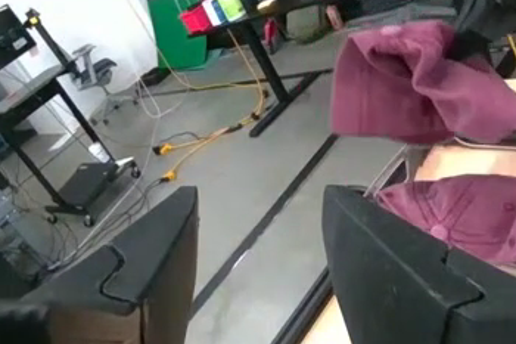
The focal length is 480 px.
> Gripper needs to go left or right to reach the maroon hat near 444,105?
right
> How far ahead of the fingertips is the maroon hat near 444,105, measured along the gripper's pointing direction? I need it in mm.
about 295 millimeters
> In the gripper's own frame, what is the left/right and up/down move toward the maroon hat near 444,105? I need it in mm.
189 millimeters right, 64 millimeters down
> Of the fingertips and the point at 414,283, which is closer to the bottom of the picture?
the point at 414,283
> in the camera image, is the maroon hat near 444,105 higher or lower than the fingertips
higher
